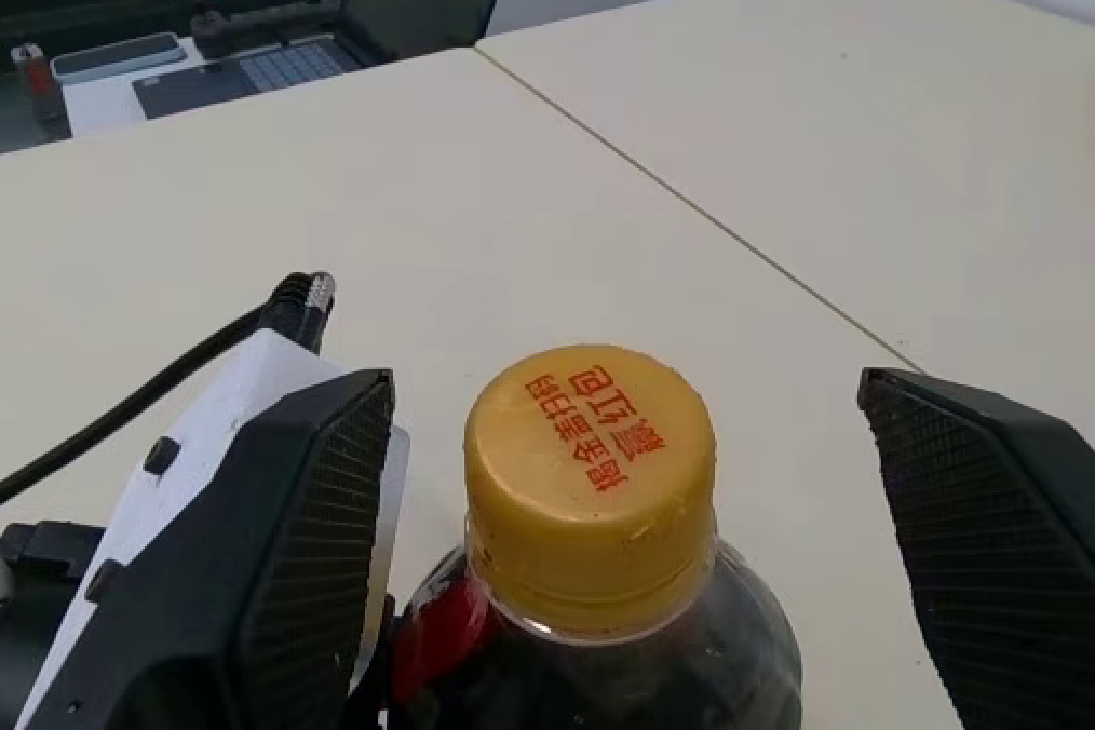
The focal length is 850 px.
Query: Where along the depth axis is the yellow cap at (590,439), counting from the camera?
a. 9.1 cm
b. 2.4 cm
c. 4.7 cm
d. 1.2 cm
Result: a. 9.1 cm
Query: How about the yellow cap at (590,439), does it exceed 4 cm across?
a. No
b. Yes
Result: a. No
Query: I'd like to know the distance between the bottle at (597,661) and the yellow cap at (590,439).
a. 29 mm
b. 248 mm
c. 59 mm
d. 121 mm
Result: a. 29 mm
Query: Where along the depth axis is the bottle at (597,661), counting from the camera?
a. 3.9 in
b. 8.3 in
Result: a. 3.9 in
